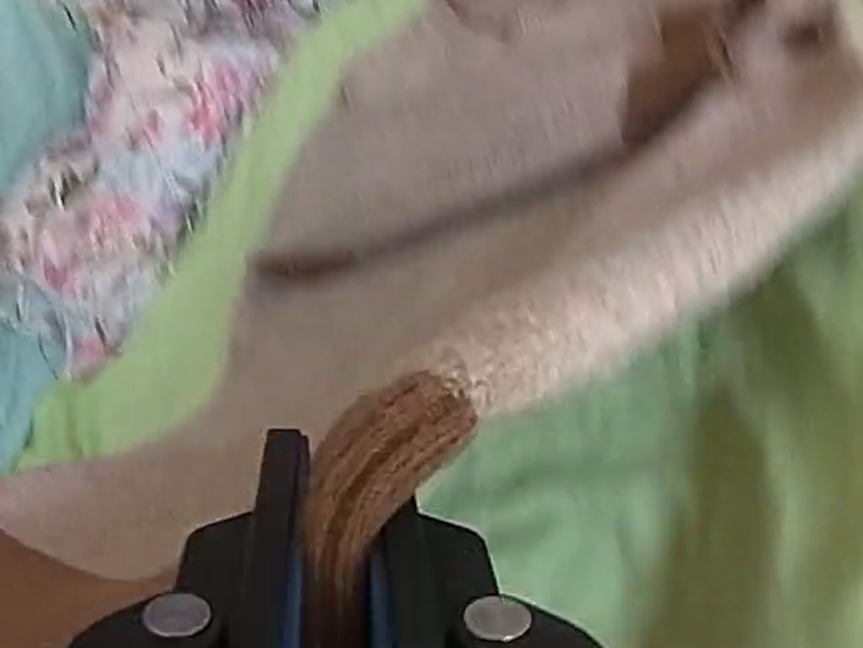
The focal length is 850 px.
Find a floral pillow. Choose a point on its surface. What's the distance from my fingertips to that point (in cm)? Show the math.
Where the fingertips would meet: at (332, 481), depth: about 12.9 cm
Floral pillow: at (88, 233), depth: about 88.6 cm
Forward = object depth - fingertip depth = 88.6 - 12.9 = 75.7 cm
Right of the fingertips: about -25.6 cm
Down from the fingertips: about -5.3 cm
Straight-line distance = sqrt(forward^2 + right^2 + down^2) = sqrt(75.7^2 + (-25.6)^2 + (-5.3)^2) = 80.1 cm
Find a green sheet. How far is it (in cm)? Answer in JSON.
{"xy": [830, 461], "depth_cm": 20.2}
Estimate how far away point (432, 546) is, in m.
0.094
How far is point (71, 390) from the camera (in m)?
0.869
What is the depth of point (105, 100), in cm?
95.4
